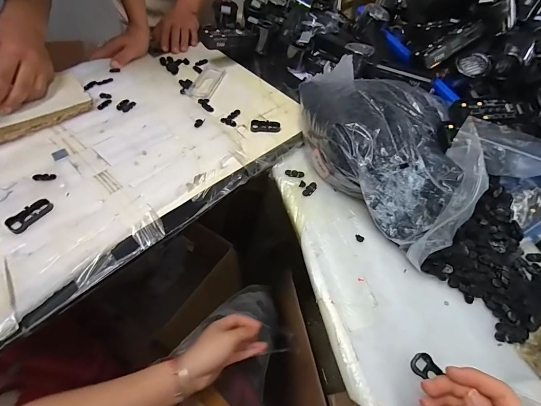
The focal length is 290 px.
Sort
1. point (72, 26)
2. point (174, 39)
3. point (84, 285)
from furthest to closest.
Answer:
point (72, 26) > point (174, 39) > point (84, 285)

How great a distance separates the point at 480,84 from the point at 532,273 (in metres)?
0.307

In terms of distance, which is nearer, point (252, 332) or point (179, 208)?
point (179, 208)

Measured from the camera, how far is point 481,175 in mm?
306

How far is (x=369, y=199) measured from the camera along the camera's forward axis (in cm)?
38.2

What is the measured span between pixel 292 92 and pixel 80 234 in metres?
0.438

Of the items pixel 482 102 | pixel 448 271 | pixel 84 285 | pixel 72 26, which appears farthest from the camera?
pixel 72 26

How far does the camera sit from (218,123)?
502 mm

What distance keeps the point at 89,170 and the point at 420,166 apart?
0.453 m

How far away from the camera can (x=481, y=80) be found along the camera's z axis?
0.481 m

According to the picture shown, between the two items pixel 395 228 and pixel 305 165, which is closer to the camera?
pixel 395 228

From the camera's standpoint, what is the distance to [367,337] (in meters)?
0.319

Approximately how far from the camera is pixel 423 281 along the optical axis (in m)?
0.364

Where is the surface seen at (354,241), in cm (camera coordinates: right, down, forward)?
(11.5, 5.2, 39.2)

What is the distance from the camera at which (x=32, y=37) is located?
0.506m

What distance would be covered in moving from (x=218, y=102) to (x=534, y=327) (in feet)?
1.845

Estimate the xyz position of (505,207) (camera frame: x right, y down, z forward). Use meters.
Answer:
(0.338, 0.007, 0.414)

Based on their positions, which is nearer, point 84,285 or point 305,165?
point 84,285

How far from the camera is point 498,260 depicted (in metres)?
0.376

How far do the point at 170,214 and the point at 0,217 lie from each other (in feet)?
0.658

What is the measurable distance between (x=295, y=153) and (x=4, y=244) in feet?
1.320

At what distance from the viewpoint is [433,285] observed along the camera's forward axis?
1.190 ft

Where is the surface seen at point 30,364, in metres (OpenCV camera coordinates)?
(-0.438, 0.295, 0.526)
